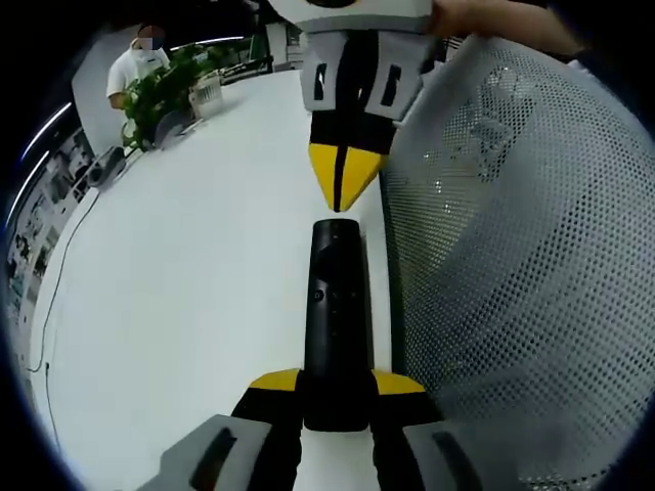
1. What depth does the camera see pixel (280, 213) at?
~20.1 centimetres
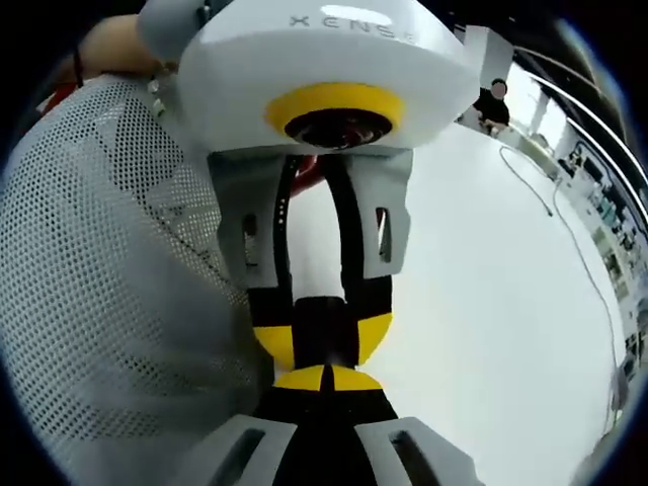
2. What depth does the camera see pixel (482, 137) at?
~54.5 centimetres
